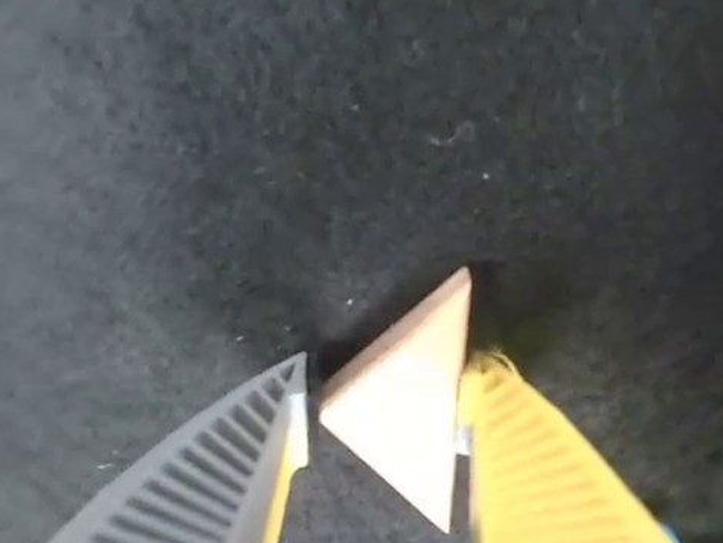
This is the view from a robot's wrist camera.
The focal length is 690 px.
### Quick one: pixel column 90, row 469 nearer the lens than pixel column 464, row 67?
No.

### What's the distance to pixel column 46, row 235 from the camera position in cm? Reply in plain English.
The depth at pixel column 46, row 235 is 11.8 cm.

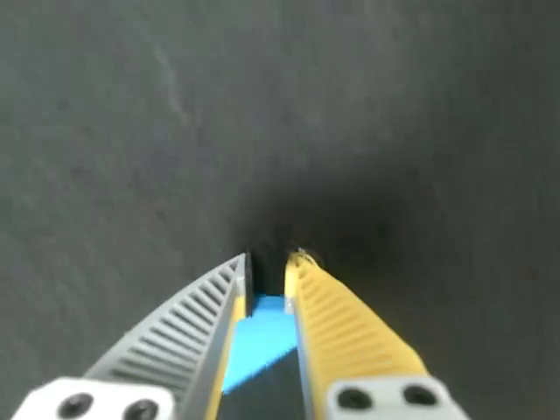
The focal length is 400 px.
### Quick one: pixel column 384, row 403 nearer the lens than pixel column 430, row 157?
Yes.

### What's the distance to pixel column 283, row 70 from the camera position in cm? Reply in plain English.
The depth at pixel column 283, row 70 is 12.1 cm.

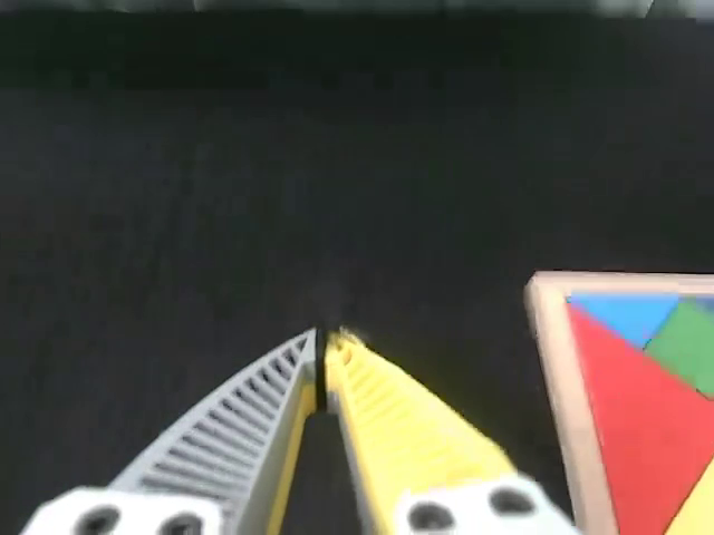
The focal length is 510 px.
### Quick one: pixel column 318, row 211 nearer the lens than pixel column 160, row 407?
No.

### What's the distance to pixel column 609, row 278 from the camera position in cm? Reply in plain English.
The depth at pixel column 609, row 278 is 21.3 cm.

